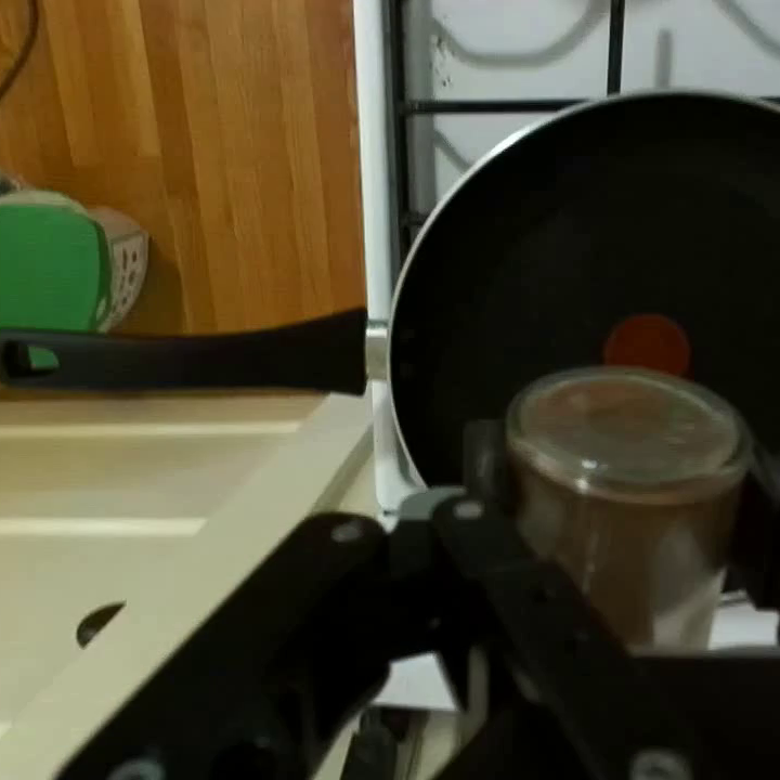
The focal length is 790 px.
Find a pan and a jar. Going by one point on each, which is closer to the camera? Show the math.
Pan: at (678, 229), depth ~ 40.3 cm
Jar: at (629, 438), depth ~ 14.9 cm
Depths: 14.9 < 40.3
Closer to the camera: jar
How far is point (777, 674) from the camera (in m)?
0.093
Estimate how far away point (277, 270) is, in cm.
148.9
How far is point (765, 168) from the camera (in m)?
0.376
